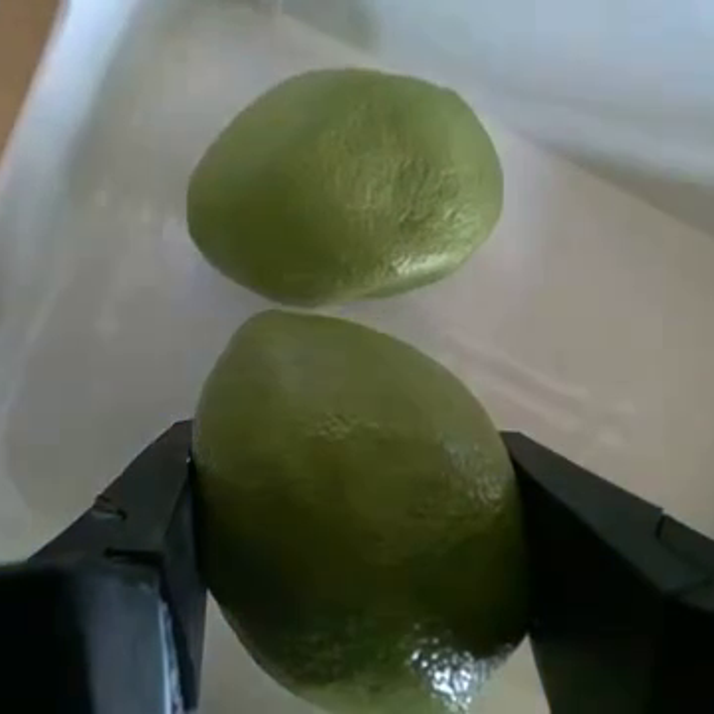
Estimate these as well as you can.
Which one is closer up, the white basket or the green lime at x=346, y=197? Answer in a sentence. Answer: That's the green lime.
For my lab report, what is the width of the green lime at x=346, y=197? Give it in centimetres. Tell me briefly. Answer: Best guess: 4.0 cm.
